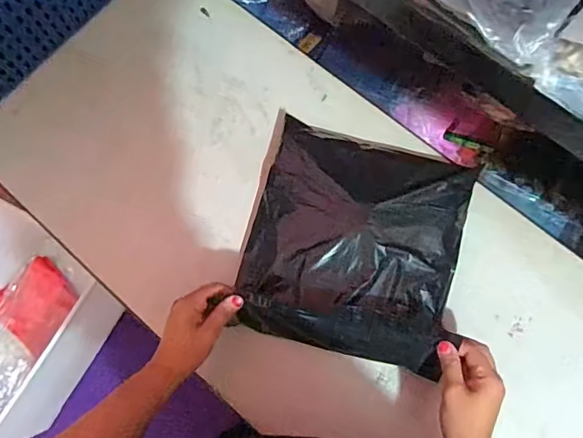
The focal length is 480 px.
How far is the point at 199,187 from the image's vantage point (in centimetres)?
67.9

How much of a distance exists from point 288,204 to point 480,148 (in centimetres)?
66.2

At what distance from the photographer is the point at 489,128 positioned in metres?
1.073

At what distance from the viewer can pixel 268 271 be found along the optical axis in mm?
612

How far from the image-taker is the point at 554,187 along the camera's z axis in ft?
3.447

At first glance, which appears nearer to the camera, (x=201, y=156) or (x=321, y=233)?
(x=321, y=233)

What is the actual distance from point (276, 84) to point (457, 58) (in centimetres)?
51.4

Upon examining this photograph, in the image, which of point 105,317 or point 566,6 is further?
point 105,317

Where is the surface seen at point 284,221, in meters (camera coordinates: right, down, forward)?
(-0.009, 0.003, 0.622)

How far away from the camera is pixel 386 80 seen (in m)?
1.118

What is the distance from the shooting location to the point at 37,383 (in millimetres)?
1060

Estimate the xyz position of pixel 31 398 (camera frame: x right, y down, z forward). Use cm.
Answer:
(-56.5, 39.0, 106.6)

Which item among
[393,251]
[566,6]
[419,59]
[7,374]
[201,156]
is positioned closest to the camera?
[566,6]

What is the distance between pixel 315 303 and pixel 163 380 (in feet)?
0.635

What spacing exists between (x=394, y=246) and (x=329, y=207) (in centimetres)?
9.5

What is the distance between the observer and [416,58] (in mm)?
1058

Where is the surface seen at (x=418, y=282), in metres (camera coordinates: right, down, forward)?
(0.160, 0.080, 0.589)

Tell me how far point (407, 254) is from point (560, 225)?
674mm

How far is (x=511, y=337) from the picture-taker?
60.8 cm

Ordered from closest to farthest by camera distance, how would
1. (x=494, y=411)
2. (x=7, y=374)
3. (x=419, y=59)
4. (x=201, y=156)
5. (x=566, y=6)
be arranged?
1. (x=566, y=6)
2. (x=494, y=411)
3. (x=201, y=156)
4. (x=419, y=59)
5. (x=7, y=374)

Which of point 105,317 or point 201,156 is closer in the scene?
point 201,156

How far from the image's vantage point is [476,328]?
61.2cm

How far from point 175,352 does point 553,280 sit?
48.4cm
